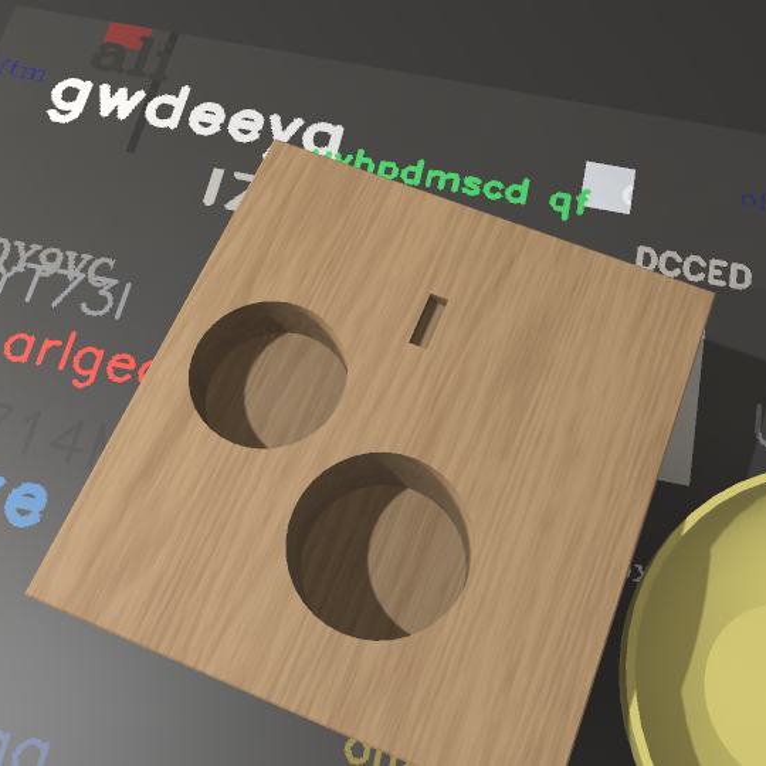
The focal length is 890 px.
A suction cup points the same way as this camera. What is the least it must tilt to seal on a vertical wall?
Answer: 69°
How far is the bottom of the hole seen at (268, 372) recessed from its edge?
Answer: 0.02 meters
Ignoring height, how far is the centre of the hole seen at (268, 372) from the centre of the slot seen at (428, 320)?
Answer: 0.04 meters
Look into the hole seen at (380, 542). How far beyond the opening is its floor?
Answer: 0.03 meters
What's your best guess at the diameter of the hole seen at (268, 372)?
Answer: 0.04 meters
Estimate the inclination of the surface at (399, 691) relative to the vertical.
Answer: 90°
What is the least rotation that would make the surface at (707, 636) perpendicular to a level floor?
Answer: 62°
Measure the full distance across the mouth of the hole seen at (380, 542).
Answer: 0.05 meters
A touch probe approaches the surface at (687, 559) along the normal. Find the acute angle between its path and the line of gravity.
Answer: 50°
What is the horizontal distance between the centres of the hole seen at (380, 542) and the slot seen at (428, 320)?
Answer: 0.06 meters
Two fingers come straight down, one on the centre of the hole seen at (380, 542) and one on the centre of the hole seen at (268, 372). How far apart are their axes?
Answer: 0.05 meters
